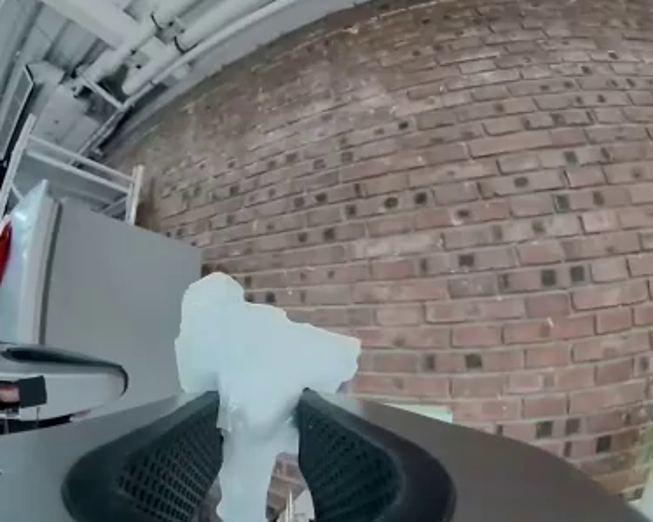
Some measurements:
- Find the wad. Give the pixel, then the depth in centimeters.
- [252, 374], 10.5 centimetres
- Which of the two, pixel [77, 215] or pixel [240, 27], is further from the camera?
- pixel [240, 27]
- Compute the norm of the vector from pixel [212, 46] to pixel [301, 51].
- 42.8 centimetres
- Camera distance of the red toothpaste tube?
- no red toothpaste tube in this image
